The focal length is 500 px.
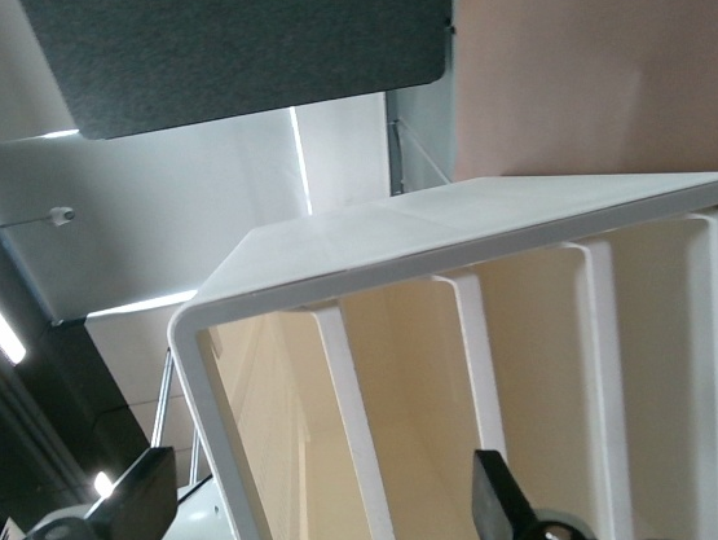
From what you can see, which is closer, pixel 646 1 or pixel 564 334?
pixel 564 334

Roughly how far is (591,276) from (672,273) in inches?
2.79

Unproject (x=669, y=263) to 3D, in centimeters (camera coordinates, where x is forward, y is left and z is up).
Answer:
(27.8, -17.2, 0.3)

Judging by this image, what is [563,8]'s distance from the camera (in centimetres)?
39.1

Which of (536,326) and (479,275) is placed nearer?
(479,275)

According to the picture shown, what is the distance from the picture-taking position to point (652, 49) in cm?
31.0

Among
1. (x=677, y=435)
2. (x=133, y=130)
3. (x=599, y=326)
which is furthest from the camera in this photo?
(x=133, y=130)

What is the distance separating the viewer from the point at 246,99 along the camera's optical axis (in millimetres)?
2647

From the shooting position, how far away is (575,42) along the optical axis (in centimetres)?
38.6

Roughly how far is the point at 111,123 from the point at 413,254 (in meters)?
2.801

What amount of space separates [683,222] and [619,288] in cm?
4.6

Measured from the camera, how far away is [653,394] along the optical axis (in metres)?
0.308

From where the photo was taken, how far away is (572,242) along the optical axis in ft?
0.806

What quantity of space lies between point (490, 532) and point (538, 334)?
0.611 feet

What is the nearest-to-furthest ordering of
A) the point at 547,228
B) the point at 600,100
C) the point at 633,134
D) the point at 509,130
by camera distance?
the point at 547,228 → the point at 633,134 → the point at 600,100 → the point at 509,130

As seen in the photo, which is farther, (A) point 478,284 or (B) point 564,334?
(B) point 564,334

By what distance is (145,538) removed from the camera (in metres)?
0.126

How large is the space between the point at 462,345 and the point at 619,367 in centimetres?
8.3

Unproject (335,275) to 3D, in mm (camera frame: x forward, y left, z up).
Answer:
(220, 10, -2)

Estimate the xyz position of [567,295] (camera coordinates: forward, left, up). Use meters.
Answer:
(0.274, -0.114, -0.014)

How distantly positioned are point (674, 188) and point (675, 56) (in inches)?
4.20

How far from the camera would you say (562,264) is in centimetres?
26.8

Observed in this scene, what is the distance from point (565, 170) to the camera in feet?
1.414
